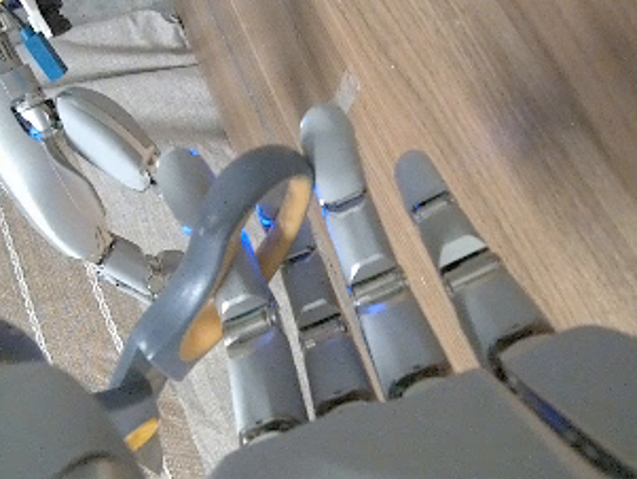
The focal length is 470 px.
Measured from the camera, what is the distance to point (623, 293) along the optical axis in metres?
0.186

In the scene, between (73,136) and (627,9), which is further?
(73,136)

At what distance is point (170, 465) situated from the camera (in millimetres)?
660

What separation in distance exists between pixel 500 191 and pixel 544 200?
26 mm

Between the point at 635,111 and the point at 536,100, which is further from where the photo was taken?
the point at 536,100

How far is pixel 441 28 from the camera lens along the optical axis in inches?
9.41

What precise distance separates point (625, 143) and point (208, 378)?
66.3 cm

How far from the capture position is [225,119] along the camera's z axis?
0.890 m

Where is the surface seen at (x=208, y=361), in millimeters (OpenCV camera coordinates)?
(-180, 182, 736)

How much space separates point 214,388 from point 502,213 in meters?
0.590

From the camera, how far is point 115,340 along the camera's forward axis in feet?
2.401

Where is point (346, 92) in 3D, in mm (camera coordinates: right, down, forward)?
(18, -98, 360)

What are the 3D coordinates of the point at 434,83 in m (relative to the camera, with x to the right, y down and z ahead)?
(0.058, -0.072, 0.256)

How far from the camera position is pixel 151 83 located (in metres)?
0.949

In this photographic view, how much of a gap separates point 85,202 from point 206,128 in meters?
0.656

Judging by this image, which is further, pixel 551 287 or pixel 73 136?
pixel 73 136

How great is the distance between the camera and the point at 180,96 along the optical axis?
945 millimetres

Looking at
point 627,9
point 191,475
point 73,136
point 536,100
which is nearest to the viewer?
point 627,9

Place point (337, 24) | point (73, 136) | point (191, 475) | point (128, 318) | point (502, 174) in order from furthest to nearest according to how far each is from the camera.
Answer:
point (128, 318)
point (191, 475)
point (337, 24)
point (73, 136)
point (502, 174)

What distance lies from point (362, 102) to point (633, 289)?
20.6 cm

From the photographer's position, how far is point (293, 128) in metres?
0.509

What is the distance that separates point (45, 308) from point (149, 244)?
0.194 meters

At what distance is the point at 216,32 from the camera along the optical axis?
0.711m
